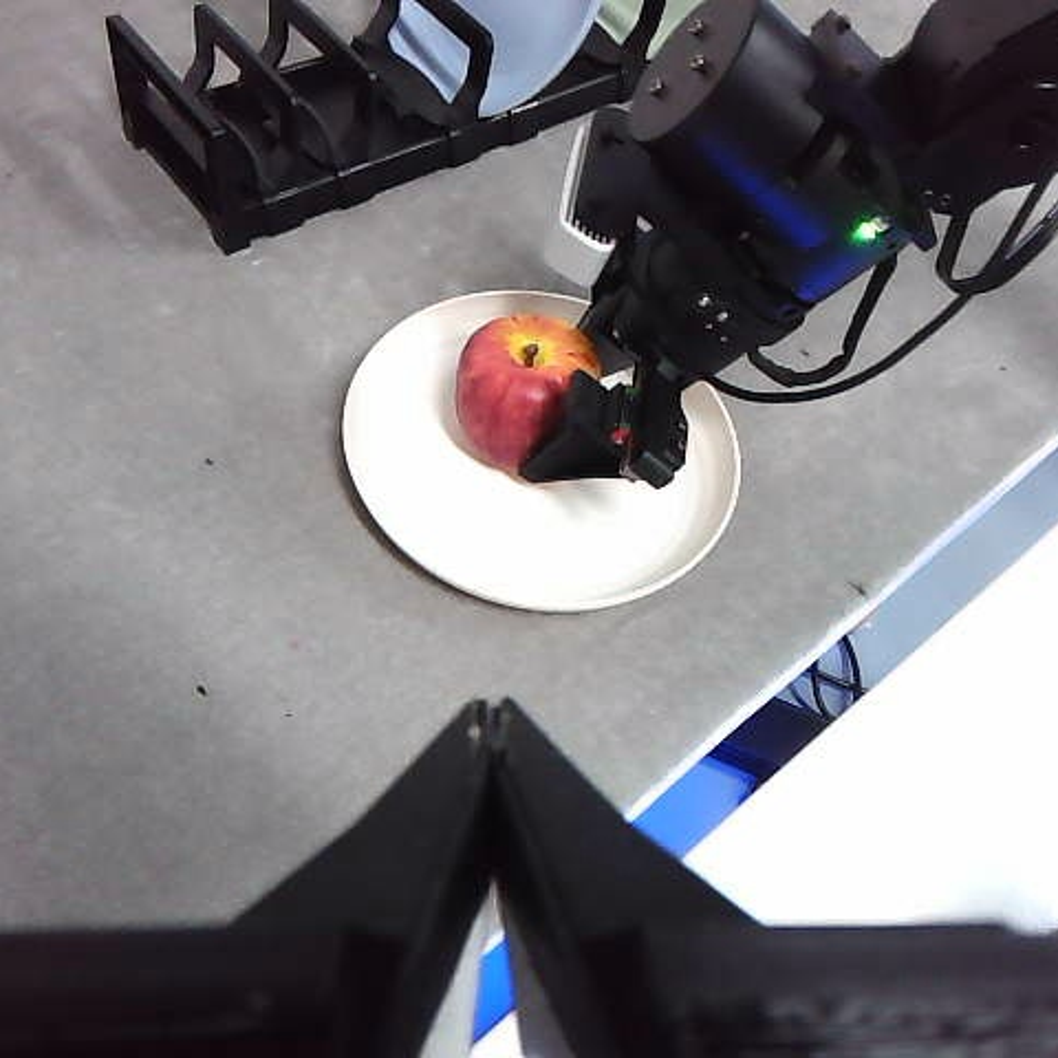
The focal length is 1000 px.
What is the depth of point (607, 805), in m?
0.099
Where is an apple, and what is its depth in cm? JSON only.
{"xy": [521, 362], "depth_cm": 47.4}
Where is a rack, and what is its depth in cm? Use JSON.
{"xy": [276, 148], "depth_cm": 56.2}
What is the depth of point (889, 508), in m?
0.532
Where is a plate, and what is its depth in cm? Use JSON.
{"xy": [565, 545], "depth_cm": 48.4}
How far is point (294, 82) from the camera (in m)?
0.639
